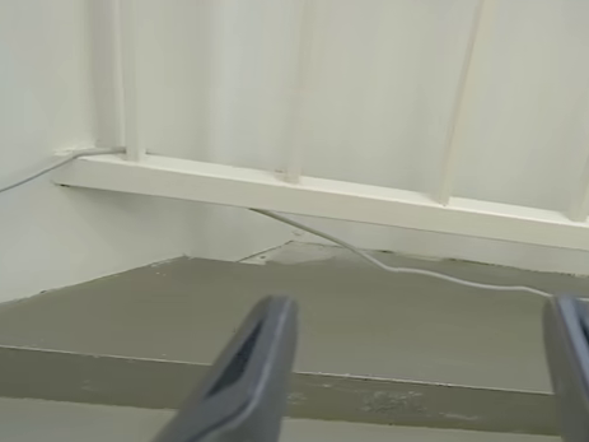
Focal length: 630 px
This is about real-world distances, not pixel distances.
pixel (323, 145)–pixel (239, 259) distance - 21.3 centimeters.
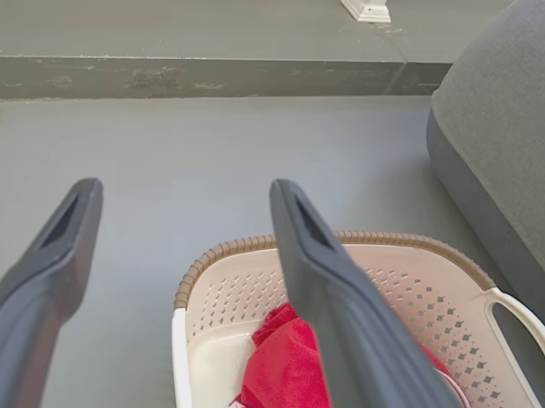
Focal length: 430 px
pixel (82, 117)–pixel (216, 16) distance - 27.3 centimeters.
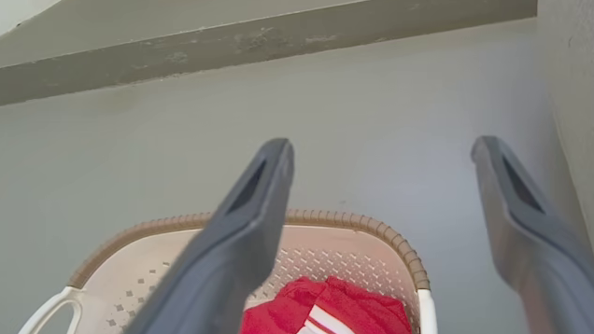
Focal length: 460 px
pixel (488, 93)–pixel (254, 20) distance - 31.5 centimeters.
